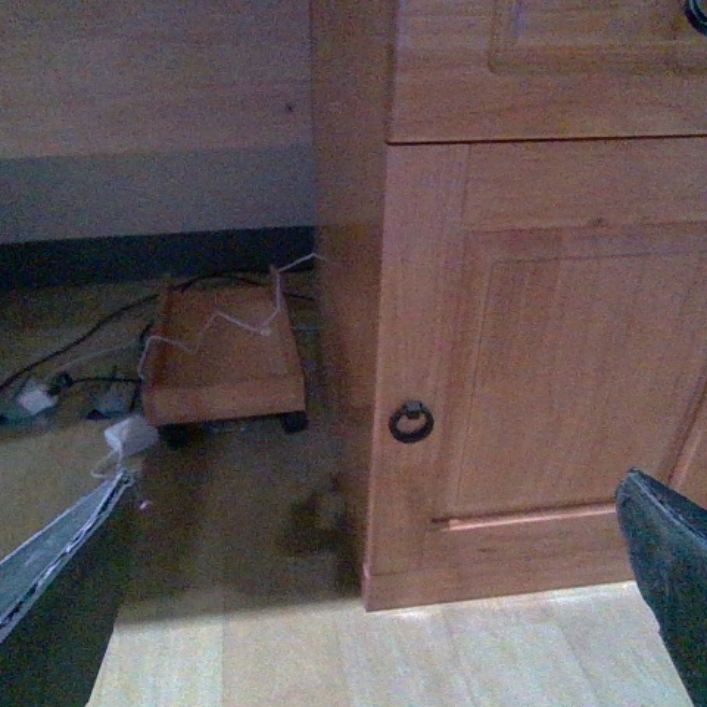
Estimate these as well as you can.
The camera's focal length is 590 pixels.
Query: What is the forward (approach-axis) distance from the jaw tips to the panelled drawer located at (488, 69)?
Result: 13.6 inches
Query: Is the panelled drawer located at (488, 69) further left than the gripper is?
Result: no
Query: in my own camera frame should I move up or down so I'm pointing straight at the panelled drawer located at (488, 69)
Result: up
